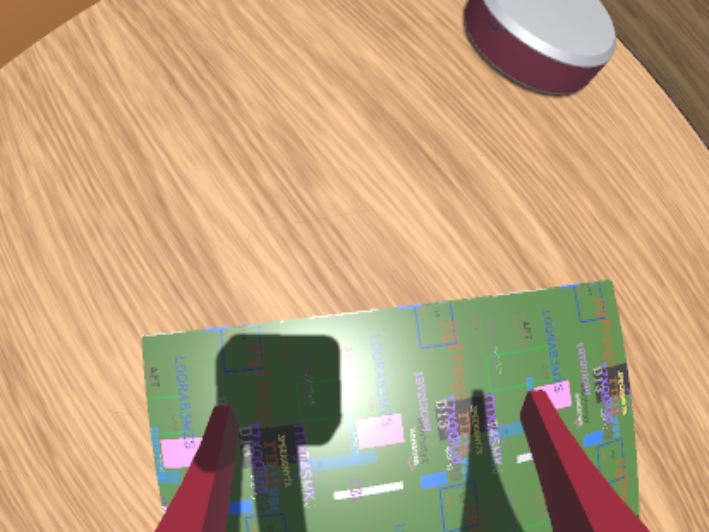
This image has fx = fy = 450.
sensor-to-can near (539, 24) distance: 8 inches.
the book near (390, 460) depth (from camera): 6 inches.
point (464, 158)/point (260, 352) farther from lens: Point (464, 158).
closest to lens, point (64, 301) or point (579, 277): Point (64, 301).
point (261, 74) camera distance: 8 inches.
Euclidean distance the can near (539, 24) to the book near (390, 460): 8 inches.
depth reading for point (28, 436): 6 inches.
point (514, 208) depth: 8 inches.
